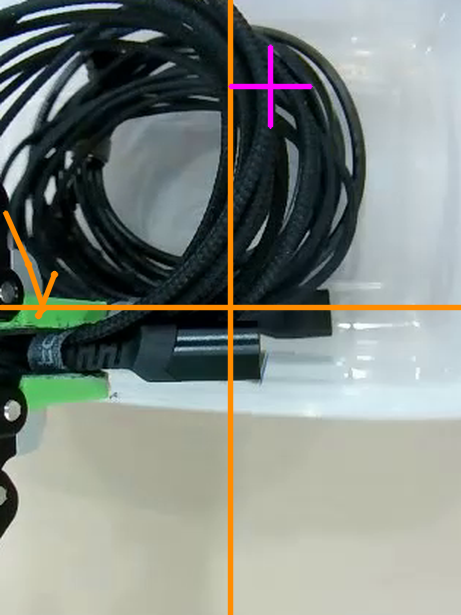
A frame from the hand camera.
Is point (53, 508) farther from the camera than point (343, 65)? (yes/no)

Yes.

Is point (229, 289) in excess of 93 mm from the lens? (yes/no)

Yes.

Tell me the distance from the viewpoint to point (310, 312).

Depth: 255 mm.

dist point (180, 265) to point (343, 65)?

About 193 mm apart.

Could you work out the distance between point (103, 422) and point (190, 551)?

About 95 mm, straight-line.

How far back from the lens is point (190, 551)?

It's about 297 mm away.

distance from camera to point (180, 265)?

137 mm, roughly.

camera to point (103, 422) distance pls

It's roughly 311 mm from the lens.

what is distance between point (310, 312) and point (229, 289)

The distance is about 108 mm.

